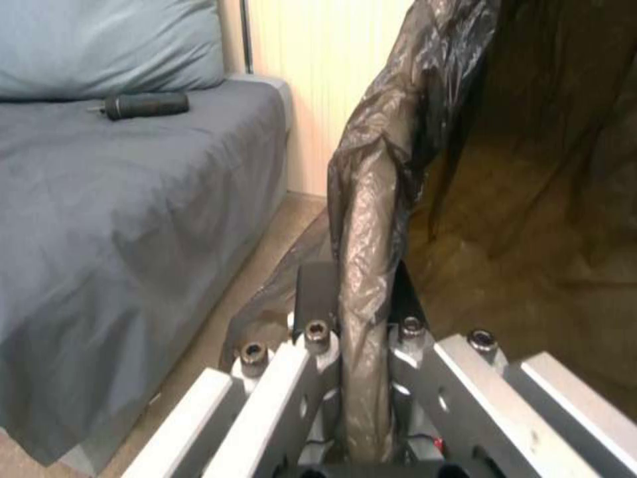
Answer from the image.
Estimate the distance from the camera to the spot at [179, 24]. Use a full sentence.
The camera sees the spot at [179, 24] at a depth of 0.787 m.

Camera-to-spot at [100, 67] range? Use a full sentence.
The range from the camera to the spot at [100, 67] is 0.750 m.

Work out how far the spot at [259, 162] is from the camera's viewpoint. Use a full sentence.
The camera is separated from the spot at [259, 162] by 0.753 m.

